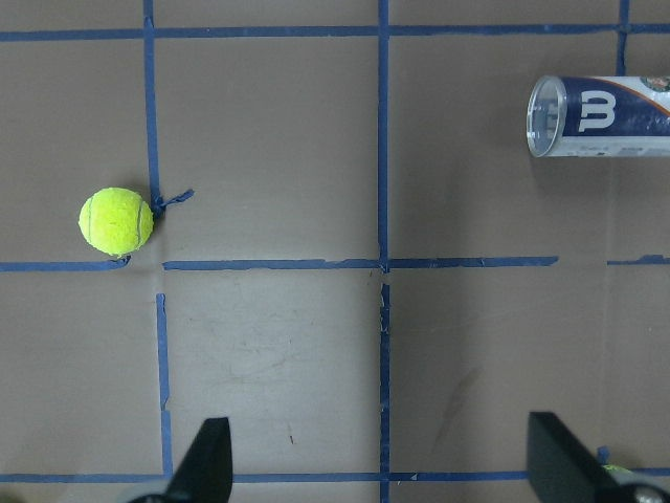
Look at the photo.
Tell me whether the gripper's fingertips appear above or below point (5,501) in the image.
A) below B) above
B) above
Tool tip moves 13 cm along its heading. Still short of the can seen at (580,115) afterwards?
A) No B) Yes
B) Yes
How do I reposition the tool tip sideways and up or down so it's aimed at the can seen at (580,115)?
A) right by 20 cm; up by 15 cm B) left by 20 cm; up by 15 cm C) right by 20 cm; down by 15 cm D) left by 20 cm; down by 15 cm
A) right by 20 cm; up by 15 cm
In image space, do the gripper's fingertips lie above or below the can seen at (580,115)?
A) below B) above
A) below
